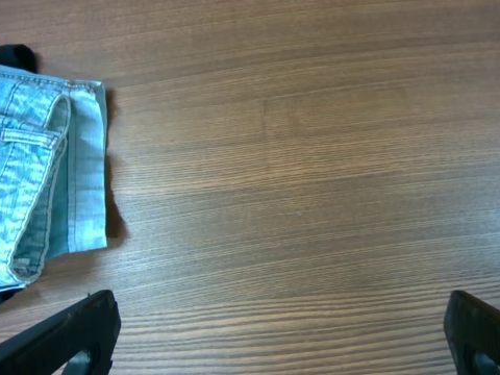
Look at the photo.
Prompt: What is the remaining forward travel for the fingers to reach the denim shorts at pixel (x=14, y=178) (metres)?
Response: 0.199

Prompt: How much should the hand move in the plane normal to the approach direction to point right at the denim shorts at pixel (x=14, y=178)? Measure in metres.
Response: left by 0.240 / down by 0.051

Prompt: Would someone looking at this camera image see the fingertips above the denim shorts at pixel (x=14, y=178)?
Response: no

